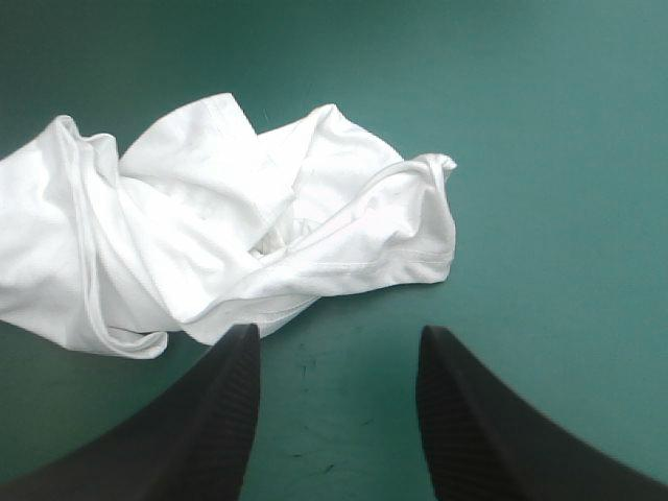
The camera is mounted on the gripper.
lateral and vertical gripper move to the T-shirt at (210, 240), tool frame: 68 millimeters to the left / 33 millimeters down
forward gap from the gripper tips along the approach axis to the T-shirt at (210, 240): 155 millimeters
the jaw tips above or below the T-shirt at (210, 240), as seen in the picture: below
